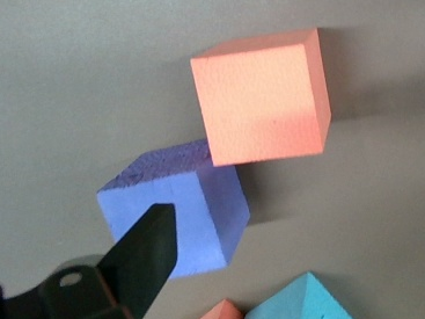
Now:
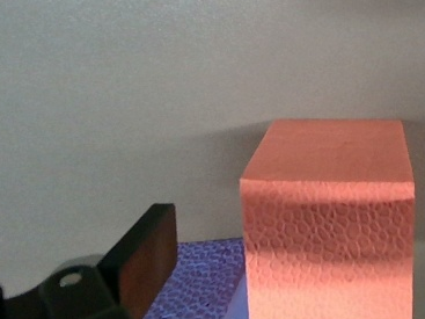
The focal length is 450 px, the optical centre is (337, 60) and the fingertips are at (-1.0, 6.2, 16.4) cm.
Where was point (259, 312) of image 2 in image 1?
[219, 154]
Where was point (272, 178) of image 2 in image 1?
[212, 56]
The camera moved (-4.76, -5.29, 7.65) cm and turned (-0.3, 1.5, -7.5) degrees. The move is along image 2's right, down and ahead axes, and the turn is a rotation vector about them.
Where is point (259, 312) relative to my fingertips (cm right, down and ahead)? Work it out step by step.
Match in image 1: (219, 154)
Lens distortion: small
Corrected for the turn = (219, 154) rotated by (0.3, -1.5, 7.5) degrees = (195, 135)
Disparity in y = 135 - 312 = -177 px
Pixels from centre = 135 - 60 = 75 px
Depth = (focal length · move down - pixels from centre · move ahead) / disparity = (450 · (-5.29) - 75 · 7.65) / (-177) = (-2380.5 - 573.75) / (-177) = -2954.25 / (-177) = 16.7 cm
Right of the camera = (x - centre x) · depth / focal length = (259 - 337) · 16.7 / 450 = -2.9 cm
Down from the camera = (y - centre y) · depth / focal length = (312 - 60) · 16.7 / 450 = 9.4 cm
Offset = (right, down, depth) - fingertips = (-2.9, 9.4, 16.7) - (-1.0, 6.2, 16.4) = (-1.9, 3.2, 0.3) cm
Between the fingers? no
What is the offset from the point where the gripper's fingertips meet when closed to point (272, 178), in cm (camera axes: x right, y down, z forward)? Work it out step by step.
Match in image 1: (212, 56)
Lens distortion: small
Corrected for the turn = (212, 56) rotated by (0.3, -1.5, 7.5) degrees = (201, 36)
Disparity in y = 36 - 178 = -142 px
Pixels from centre = 36 - 60 = -24 px
Depth = (focal length · move down - pixels from centre · move ahead) / disparity = (450 · (-5.29) - (-24) · 7.65) / (-142) = (-2380.5 - (-183.6)) / (-142) = -2196.9 / (-142) = 15.5 cm
Right of the camera = (x - centre x) · depth / focal length = (272 - 337) · 15.5 / 450 = -2.2 cm
Down from the camera = (y - centre y) · depth / focal length = (178 - 60) · 15.5 / 450 = 4.1 cm
Offset = (right, down, depth) - fingertips = (-2.2, 4.1, 15.5) - (-1.0, 6.2, 16.4) = (-1.2, -2.1, -0.9) cm
Between the fingers? no
